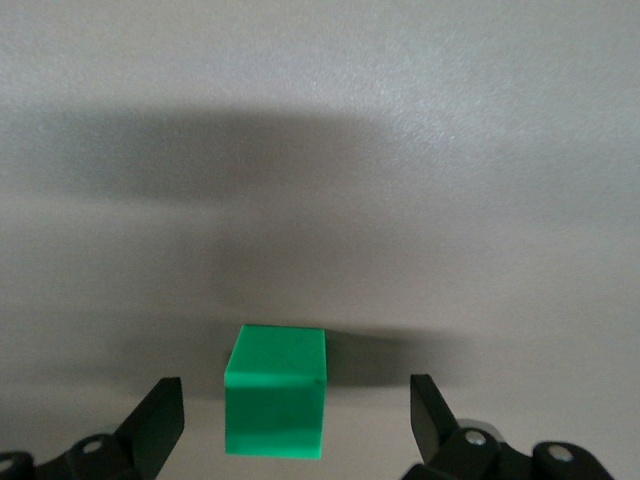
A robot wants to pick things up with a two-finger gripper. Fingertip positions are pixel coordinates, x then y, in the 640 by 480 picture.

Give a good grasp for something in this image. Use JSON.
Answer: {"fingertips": [[210, 369], [349, 378]]}

